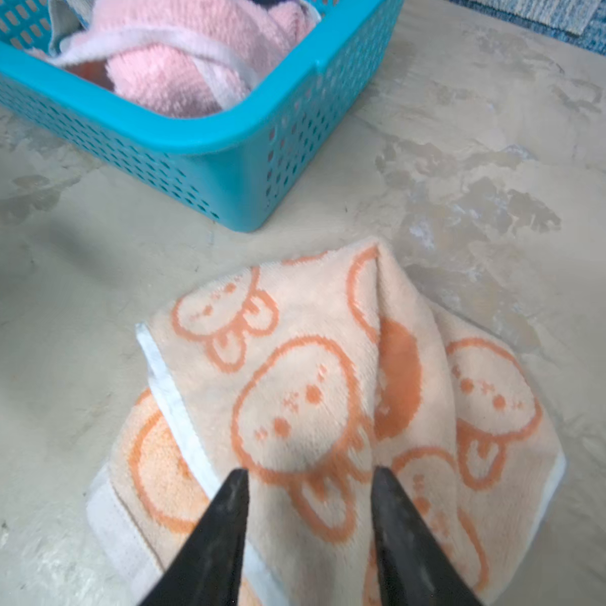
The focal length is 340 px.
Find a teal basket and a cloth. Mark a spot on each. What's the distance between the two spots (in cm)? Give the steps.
Teal basket: at (226, 162), depth ~ 14.6 cm
Cloth: at (313, 375), depth ~ 12.2 cm
Difference across the image ~ 8.8 cm
Depth difference = 14.6 - 12.2 = 2.4 cm
Total distance = sqrt(difference across the image**2 + depth difference**2) = sqrt(8.8**2 + 2.4**2) = 9.1 cm
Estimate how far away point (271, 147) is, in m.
0.167
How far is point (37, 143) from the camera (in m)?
0.273
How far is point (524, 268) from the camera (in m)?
0.209
